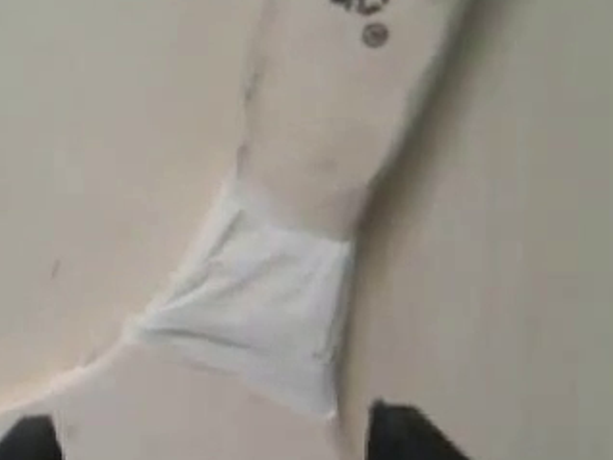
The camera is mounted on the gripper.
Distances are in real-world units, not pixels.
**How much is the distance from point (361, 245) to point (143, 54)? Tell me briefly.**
About 4.5 centimeters apart.

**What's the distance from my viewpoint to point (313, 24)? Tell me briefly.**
The camera is 12.5 centimeters from point (313, 24).

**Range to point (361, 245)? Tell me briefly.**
15.0 centimeters or so.

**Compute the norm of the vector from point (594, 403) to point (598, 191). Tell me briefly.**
About 3.6 centimeters, straight-line.

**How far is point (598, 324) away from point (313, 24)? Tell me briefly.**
Just about 6.7 centimeters.

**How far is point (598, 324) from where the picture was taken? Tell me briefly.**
About 15.3 centimeters.

